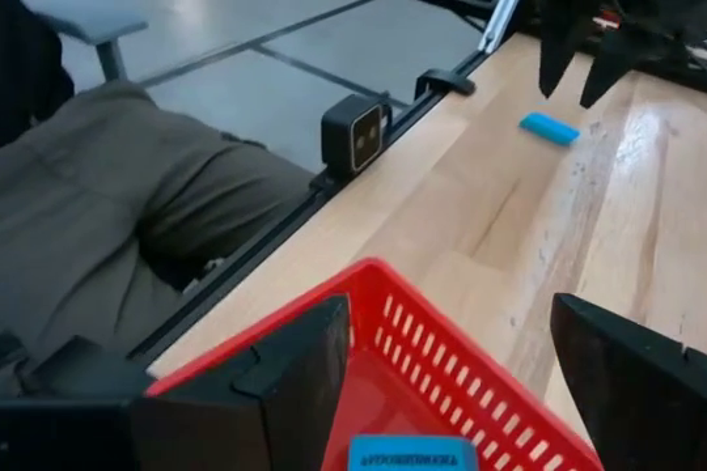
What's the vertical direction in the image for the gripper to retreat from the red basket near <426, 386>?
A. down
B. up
B
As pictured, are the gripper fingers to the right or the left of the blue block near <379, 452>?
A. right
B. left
A
